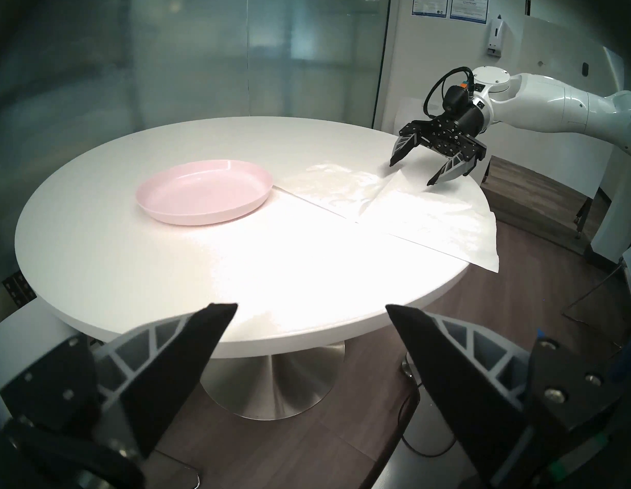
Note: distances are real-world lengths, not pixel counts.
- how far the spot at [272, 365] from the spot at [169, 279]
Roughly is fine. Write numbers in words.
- eighty centimetres
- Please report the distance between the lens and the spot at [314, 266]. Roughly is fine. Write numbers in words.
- twenty-four centimetres
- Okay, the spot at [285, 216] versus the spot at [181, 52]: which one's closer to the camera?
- the spot at [285, 216]
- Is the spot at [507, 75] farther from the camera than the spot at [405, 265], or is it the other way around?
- the spot at [507, 75]
